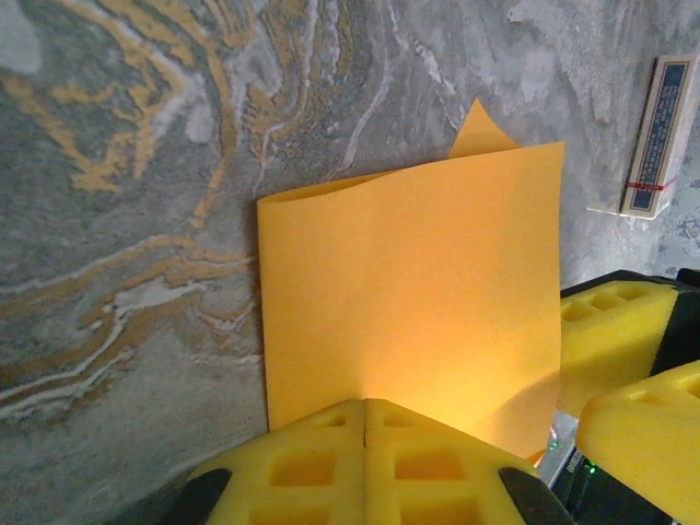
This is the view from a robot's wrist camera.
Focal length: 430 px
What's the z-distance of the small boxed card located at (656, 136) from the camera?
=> Around 9.4 inches.
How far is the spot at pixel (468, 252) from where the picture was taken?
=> Depth: 4.0 inches.
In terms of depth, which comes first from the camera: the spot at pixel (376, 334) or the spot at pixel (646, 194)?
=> The spot at pixel (376, 334).
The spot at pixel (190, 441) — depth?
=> Around 2.5 inches.
